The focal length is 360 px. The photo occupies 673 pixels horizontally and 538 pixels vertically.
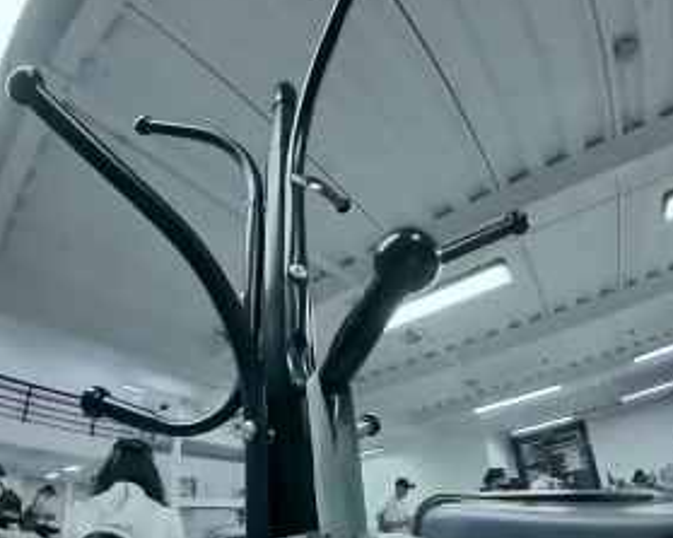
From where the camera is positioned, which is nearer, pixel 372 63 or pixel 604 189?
pixel 372 63

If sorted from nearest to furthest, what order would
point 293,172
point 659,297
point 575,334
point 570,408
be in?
point 293,172 < point 659,297 < point 575,334 < point 570,408

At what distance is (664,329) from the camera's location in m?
3.360

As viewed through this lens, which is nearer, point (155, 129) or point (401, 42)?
point (155, 129)

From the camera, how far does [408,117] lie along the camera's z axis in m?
1.702

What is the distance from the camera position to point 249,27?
4.391ft

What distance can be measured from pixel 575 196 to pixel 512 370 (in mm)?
2524

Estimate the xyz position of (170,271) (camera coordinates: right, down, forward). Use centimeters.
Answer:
(-113.5, -1.4, 241.1)

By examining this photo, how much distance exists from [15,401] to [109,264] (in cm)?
463.8

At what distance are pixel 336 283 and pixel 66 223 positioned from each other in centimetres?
174.3

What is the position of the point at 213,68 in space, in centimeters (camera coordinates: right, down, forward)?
(-49.8, -84.1, 144.8)

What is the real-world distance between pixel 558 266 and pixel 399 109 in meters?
1.884

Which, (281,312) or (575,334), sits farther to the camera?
(575,334)

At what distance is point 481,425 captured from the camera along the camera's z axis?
3850mm

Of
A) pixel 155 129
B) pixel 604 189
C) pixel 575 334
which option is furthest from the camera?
pixel 575 334

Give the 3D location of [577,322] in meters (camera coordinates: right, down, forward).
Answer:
(2.322, 0.420, 3.106)

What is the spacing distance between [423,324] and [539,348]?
4.614ft

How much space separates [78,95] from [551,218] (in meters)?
2.609

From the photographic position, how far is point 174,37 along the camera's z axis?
1319 millimetres

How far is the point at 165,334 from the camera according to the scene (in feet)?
9.531

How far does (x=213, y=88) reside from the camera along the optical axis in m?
1.517

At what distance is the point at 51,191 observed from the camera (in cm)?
175.8

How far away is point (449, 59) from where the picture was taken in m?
1.481
